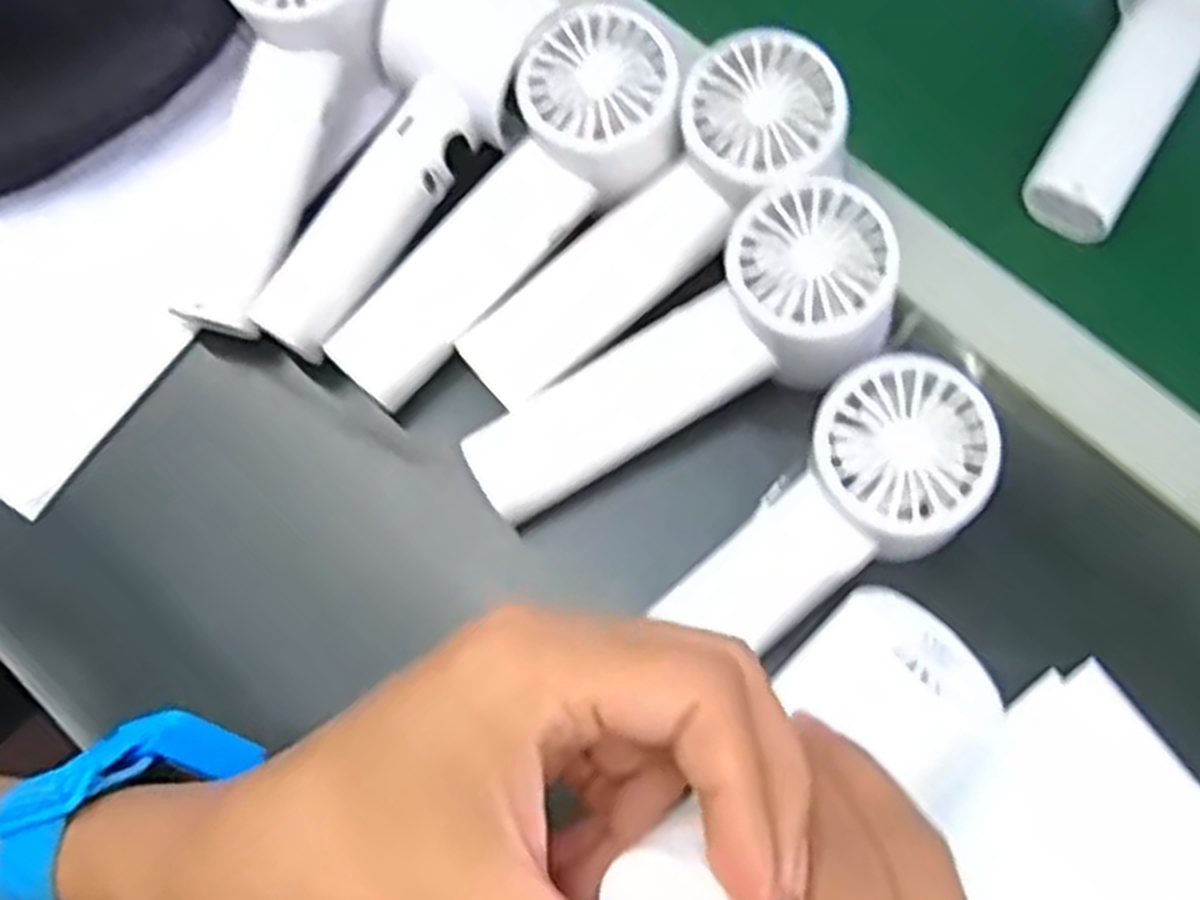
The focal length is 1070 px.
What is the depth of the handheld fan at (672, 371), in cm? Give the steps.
Endpoints: (480, 489), (892, 224)
True size ≈ 16.3 cm
Size in the image = √((892 - 480)² + (489 - 224)²) = 490 px
Distance from the camera = focal length × true size / size in the image = 1070 × 16.3 / 490 = 35.6 cm
